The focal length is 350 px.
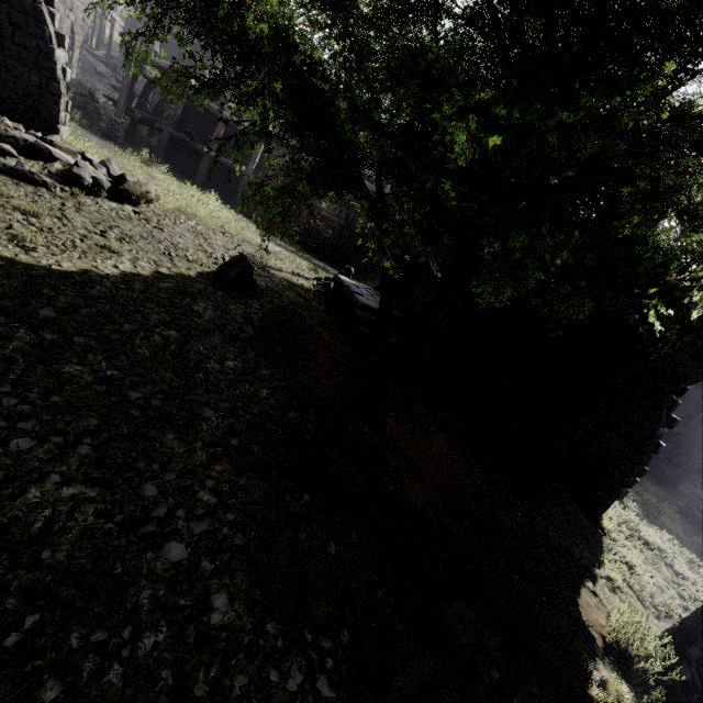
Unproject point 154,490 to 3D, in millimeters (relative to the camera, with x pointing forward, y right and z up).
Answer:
(4152, -2329, -1641)

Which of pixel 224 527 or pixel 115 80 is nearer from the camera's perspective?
pixel 224 527

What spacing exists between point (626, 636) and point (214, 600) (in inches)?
270

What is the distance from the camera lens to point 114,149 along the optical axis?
648 inches

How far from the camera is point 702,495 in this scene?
1507 centimetres

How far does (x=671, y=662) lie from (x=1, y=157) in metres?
17.4

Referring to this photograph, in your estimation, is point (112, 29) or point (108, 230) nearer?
point (108, 230)

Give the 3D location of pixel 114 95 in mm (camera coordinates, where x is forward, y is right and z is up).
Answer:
(28453, -19161, 20762)

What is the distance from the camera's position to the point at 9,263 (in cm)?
614

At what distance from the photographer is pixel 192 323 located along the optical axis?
760 centimetres

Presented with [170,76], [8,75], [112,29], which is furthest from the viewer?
[112,29]

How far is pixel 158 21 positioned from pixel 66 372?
5.42 metres

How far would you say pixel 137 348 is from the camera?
6062 millimetres

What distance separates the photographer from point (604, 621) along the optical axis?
650cm

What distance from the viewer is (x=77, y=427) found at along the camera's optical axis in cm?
430

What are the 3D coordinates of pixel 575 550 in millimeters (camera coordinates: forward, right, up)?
(8148, 5182, -4622)

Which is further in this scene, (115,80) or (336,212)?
(115,80)

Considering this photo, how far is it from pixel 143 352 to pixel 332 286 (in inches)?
430

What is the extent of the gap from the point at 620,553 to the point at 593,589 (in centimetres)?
342

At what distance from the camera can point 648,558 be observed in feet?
35.2

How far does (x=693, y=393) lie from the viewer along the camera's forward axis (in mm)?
18469

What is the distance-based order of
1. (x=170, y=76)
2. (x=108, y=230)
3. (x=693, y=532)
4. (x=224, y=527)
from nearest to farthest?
1. (x=224, y=527)
2. (x=108, y=230)
3. (x=693, y=532)
4. (x=170, y=76)

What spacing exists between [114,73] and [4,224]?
35724 mm
